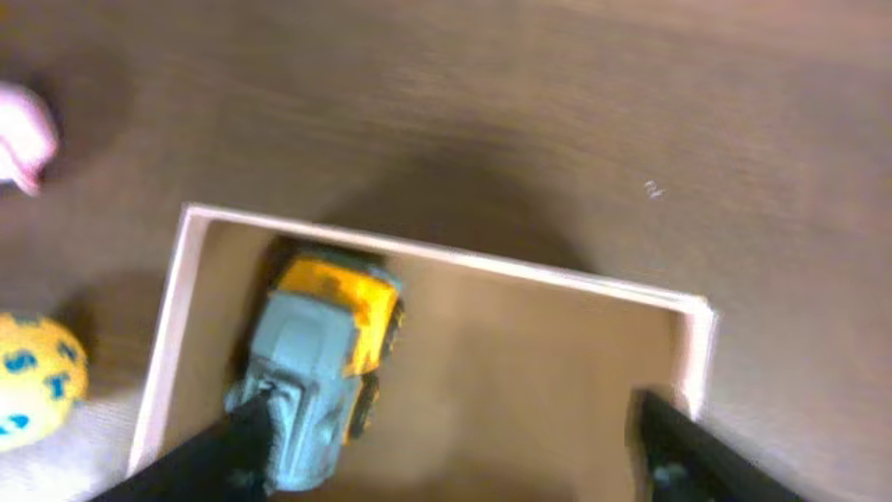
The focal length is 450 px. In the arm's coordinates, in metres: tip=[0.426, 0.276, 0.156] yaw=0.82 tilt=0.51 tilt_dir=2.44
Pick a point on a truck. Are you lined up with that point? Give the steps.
Truck: at (329, 322)
Spot straight below the gripper: (450, 333)
Error right in the picture ≈ -0.050 m
Error up in the picture ≈ 0.011 m
Picture right, in the arm's axes = (cos(yaw), sin(yaw)) = (cos(0.82), sin(0.82)) = (0.682, 0.731)
Picture up, in the arm's axes = (-sin(yaw), cos(yaw)) = (-0.731, 0.682)
Move = error right × picture right + error up × picture up = -0.050 × (0.682, 0.731) + 0.011 × (-0.731, 0.682) = (-0.042, -0.029) m
New position = tip + move = (0.426, 0.276) + (-0.042, -0.029) = (0.384, 0.247) m
Distance to move = √((-0.042)² + (-0.029)²) = 0.051 m
Lined up (within 0.02 m)? 0.051 ≥ 0.02, so no
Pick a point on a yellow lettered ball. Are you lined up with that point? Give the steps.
Yellow lettered ball: at (42, 350)
Spot straight below the gripper: (450, 333)
Error right in the picture ≈ -0.203 m
Error up in the picture ≈ -0.009 m
Picture right, in the arm's axes = (cos(yaw), sin(yaw)) = (cos(0.82), sin(0.82)) = (0.682, 0.731)
Picture up, in the arm's axes = (-sin(yaw), cos(yaw)) = (-0.731, 0.682)
Move = error right × picture right + error up × picture up = -0.203 × (0.682, 0.731) + (-0.009) × (-0.731, 0.682) = (-0.132, -0.155) m
New position = tip + move = (0.426, 0.276) + (-0.132, -0.155) = (0.294, 0.121) m
Distance to move = √((-0.132)² + (-0.155)²) = 0.204 m
Lined up (within 0.02 m)? 0.204 ≥ 0.02, so no
